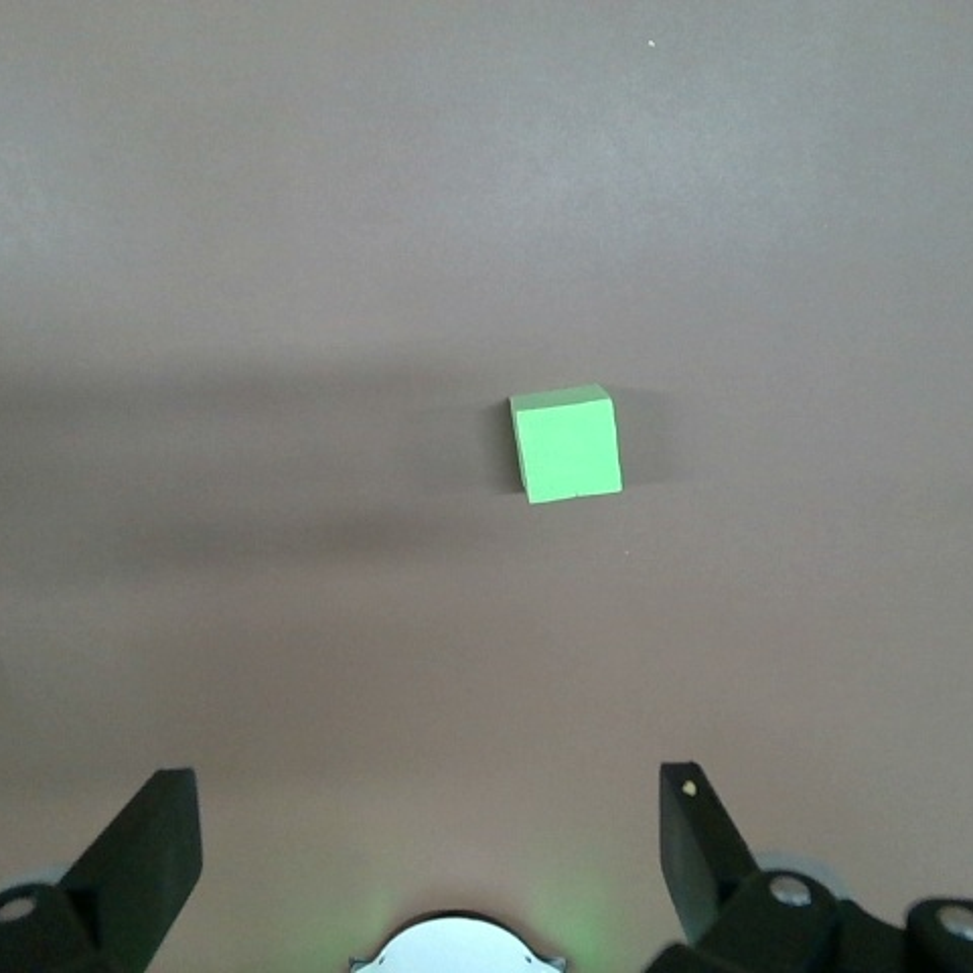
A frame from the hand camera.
How far left/right must the TCP travel to sit in line with the green cube near x=566, y=434 (meters)? Round it.
Right: 0.06 meters
How far past the fingertips, in the pointing direction, is the green cube near x=566, y=434 (meters)? Round it.
0.33 meters
